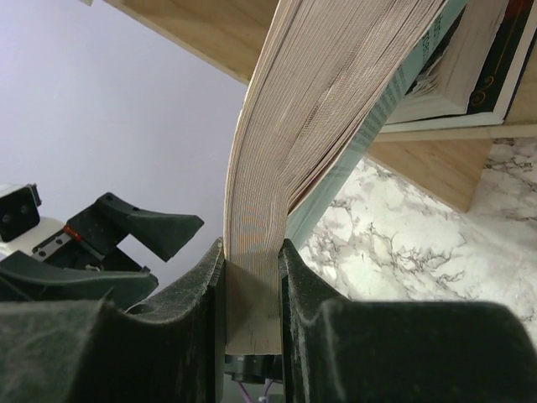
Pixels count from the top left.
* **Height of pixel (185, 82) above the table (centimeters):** 31.7
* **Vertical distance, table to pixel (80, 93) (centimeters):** 47.2
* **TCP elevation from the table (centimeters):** 31.4
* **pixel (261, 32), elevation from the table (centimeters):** 32.0
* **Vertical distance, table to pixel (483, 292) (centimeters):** 0.0
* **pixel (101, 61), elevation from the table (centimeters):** 46.0
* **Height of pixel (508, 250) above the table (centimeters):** 0.0
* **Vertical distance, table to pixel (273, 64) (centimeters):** 35.4
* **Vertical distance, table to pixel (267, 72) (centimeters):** 35.4
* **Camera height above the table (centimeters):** 38.3
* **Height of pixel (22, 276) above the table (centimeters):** 40.9
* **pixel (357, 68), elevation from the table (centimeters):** 33.1
